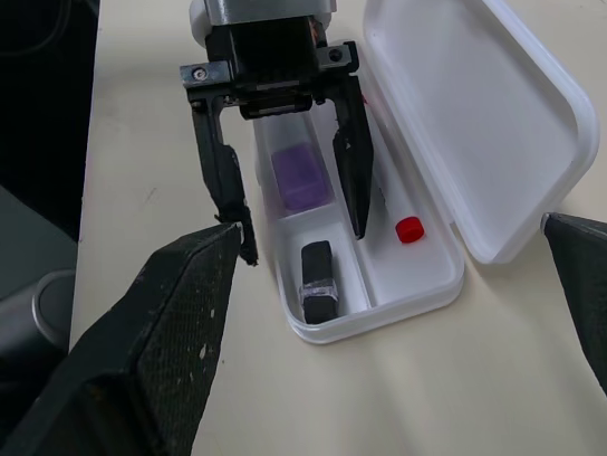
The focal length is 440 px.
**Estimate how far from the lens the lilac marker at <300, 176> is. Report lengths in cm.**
24.5

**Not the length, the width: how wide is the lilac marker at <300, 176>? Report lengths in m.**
0.027

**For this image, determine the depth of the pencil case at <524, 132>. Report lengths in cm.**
17.7

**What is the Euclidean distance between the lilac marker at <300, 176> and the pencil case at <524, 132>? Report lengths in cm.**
12.1

